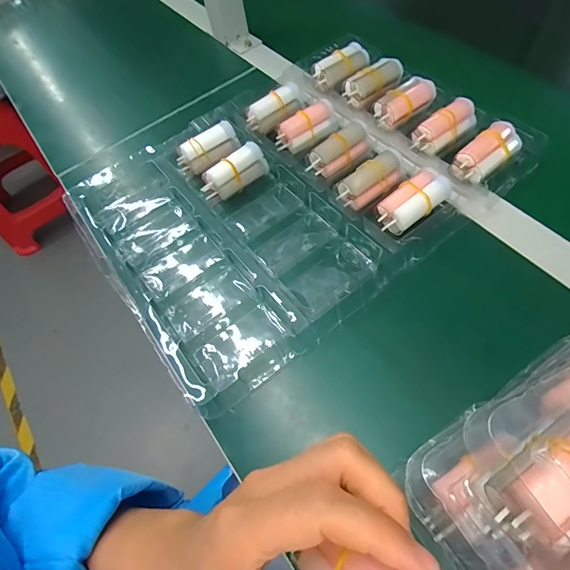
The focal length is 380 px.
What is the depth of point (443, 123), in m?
0.368
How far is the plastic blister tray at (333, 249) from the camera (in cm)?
37.7
